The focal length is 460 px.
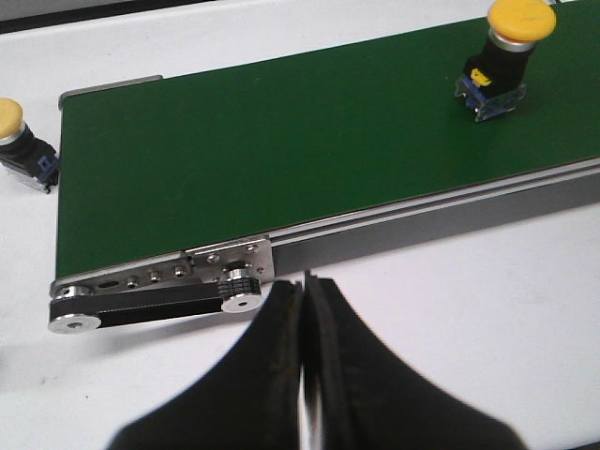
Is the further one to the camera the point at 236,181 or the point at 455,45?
the point at 455,45

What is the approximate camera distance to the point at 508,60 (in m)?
0.285

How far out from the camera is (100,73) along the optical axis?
0.462 m

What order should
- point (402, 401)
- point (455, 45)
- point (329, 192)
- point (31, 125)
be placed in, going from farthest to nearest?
point (31, 125)
point (455, 45)
point (329, 192)
point (402, 401)

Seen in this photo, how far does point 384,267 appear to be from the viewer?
1.132 ft

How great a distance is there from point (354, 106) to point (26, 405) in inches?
11.87

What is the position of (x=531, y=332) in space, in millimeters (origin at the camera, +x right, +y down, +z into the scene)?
(157, 87, 316)

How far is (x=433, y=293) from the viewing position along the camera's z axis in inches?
13.11

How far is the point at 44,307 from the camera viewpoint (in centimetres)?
33.9

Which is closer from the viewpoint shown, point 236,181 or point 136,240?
point 136,240

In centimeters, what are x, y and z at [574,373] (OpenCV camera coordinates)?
(17.8, 11.0, 30.2)

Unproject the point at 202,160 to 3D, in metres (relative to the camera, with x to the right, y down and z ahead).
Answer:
(-0.068, -0.030, 0.317)

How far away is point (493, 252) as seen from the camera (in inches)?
13.70

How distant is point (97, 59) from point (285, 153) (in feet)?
0.901

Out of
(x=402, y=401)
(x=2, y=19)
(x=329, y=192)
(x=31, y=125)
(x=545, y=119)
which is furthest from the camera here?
(x=2, y=19)

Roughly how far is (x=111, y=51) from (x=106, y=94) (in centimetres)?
15.6

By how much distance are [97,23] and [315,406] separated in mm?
522

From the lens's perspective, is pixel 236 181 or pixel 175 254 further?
pixel 236 181

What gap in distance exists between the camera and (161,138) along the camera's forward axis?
12.94 inches

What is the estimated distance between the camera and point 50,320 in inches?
10.28

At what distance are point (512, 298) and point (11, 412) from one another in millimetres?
347

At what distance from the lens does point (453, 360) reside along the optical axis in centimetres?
30.9
